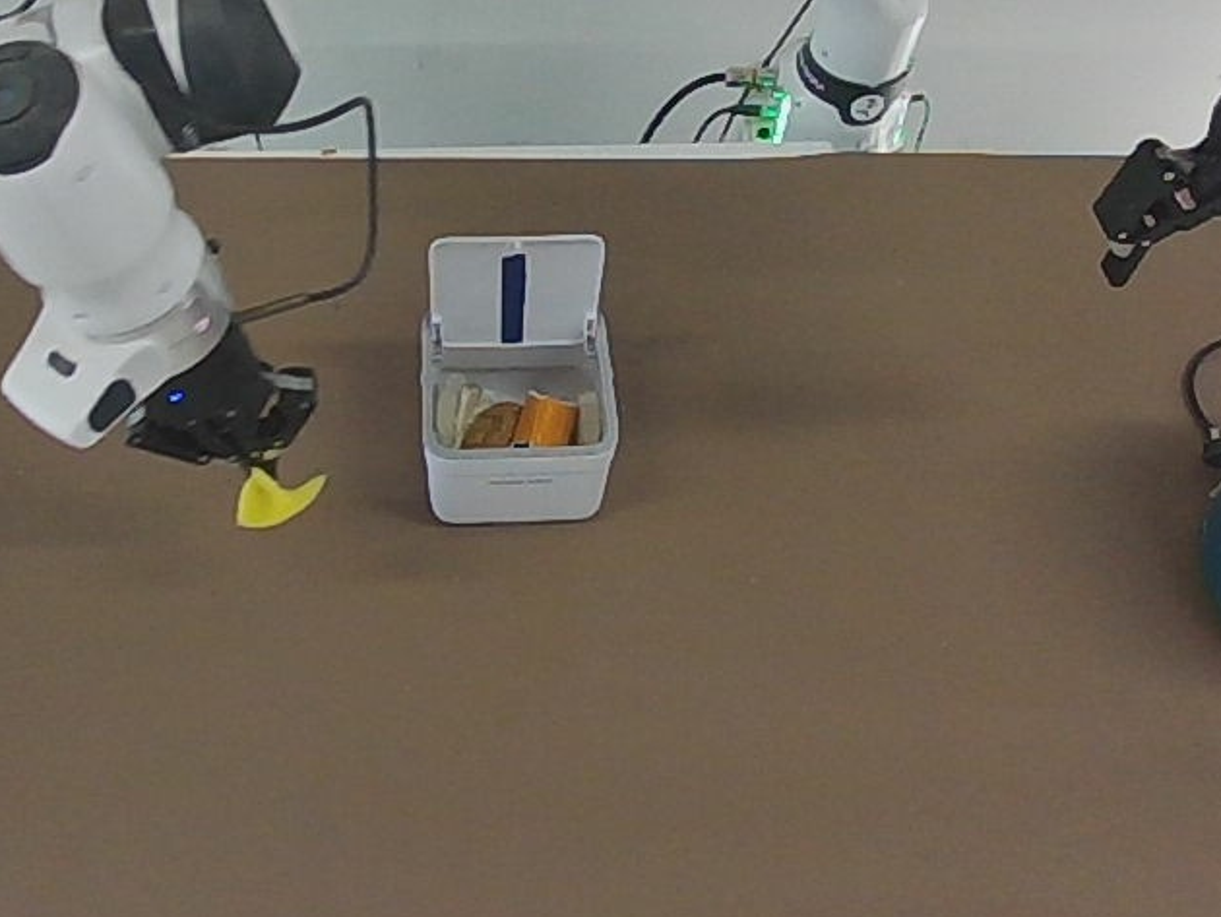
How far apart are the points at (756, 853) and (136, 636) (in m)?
0.492
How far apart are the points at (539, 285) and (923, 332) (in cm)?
40.5
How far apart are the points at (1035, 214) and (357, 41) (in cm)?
110.0
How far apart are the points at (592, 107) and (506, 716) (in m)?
1.358
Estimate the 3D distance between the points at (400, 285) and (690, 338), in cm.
28.0
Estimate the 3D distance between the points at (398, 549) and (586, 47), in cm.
119.3
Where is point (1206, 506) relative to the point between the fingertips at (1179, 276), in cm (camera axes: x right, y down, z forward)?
16.5, 17.2, 24.6
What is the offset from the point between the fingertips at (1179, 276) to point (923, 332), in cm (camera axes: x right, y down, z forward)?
-3.6, 2.0, 35.1
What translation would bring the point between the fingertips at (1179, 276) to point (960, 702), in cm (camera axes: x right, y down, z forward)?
-8.2, 31.2, 14.8
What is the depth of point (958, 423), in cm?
105.5
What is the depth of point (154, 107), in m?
0.612
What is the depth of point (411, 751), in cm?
87.9
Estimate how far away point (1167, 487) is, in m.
1.026
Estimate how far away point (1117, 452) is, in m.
1.044
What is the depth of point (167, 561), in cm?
96.7
